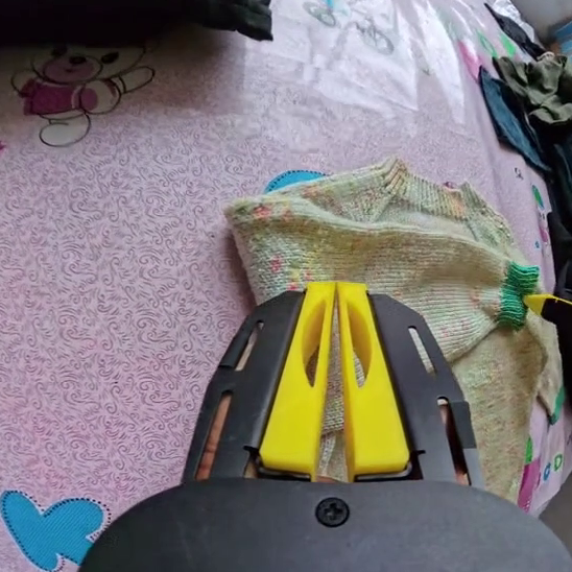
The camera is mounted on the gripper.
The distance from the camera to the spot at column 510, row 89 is 38.9 cm.
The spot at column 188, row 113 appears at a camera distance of 18.9 cm.
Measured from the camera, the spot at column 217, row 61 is 20.0 cm away.
